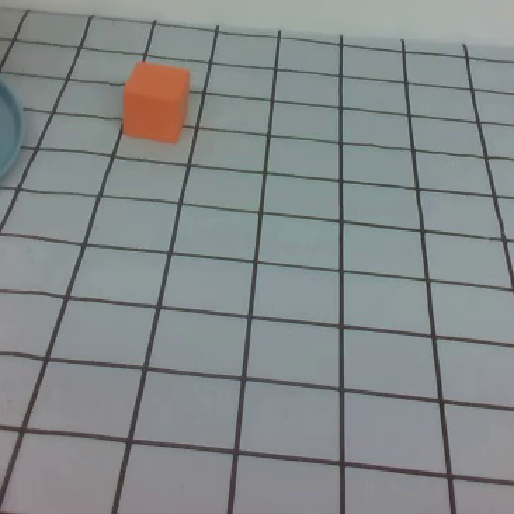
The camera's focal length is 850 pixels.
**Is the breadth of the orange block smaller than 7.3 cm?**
Yes

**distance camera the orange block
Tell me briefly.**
I'd estimate 54 cm.

